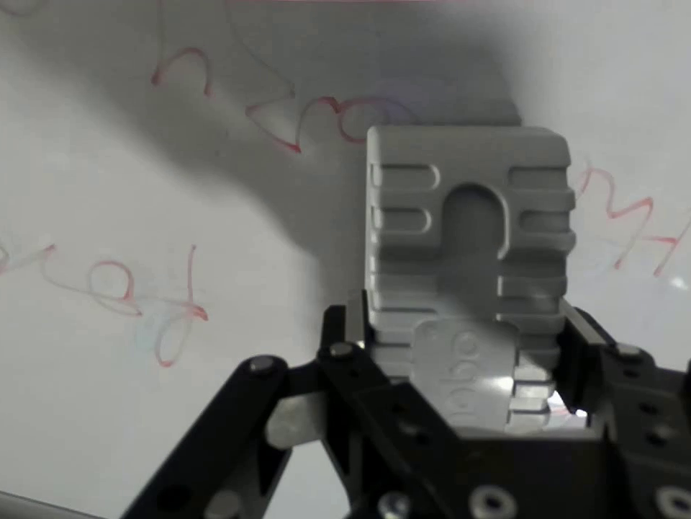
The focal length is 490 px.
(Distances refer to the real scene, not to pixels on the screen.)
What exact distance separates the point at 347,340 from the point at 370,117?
8.6cm

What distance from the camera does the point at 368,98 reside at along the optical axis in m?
0.174

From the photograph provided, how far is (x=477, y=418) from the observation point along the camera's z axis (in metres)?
0.148

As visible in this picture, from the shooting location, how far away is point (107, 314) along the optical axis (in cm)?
20.4

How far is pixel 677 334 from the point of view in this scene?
209 mm

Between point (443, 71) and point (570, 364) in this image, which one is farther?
point (443, 71)

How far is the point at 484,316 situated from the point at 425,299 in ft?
0.060

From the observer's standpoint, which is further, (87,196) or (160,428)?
(160,428)

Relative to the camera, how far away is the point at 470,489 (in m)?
0.074

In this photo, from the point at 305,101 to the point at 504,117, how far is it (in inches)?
2.81

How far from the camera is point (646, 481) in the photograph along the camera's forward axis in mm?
74

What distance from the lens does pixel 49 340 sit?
20.8 cm

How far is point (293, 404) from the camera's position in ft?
0.372

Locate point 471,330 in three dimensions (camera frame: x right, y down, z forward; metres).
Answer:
(0.037, 0.021, 0.143)

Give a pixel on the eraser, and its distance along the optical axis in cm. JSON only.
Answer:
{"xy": [468, 281], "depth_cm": 14.1}

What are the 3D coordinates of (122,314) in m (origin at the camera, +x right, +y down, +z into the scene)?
(-0.091, 0.023, 0.204)

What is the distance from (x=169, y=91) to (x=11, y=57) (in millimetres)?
53

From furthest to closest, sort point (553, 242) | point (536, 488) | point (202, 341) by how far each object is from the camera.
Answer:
point (202, 341) → point (553, 242) → point (536, 488)
